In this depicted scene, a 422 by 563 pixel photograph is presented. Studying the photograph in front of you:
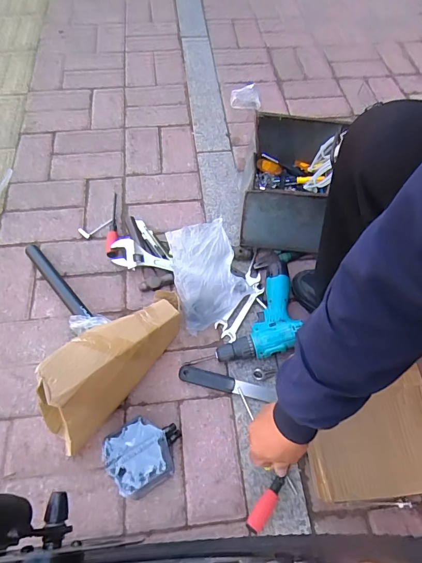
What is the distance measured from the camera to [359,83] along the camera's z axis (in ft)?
3.756

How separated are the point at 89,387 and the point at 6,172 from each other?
0.690m

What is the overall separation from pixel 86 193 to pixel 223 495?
2.458ft

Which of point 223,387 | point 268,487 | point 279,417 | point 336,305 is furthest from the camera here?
point 223,387

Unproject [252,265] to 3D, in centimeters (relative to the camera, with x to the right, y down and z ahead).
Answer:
(9.5, -3.6, 84.6)

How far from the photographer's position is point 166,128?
1069mm

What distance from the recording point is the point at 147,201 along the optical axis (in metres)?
0.937

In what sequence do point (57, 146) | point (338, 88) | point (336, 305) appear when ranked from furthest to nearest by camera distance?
point (338, 88) → point (57, 146) → point (336, 305)

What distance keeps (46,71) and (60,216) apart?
562 millimetres

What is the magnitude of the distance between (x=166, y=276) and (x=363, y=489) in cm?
53.0

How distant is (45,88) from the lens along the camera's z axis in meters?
1.116

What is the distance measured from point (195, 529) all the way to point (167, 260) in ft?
1.659

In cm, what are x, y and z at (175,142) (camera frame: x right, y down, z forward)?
(-10.2, -39.5, 104.8)

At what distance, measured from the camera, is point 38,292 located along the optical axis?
798mm

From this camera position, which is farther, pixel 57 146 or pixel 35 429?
pixel 57 146

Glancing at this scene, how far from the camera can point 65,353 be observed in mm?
557

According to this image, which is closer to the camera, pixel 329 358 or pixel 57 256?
pixel 329 358

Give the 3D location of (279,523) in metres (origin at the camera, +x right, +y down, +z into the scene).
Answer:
(0.111, 0.395, 0.601)

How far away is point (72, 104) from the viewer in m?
1.079

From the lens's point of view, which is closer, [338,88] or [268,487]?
[268,487]

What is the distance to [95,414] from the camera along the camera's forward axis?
596 mm

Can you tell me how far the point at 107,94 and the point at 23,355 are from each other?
828 mm

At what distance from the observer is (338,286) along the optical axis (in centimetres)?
37.9
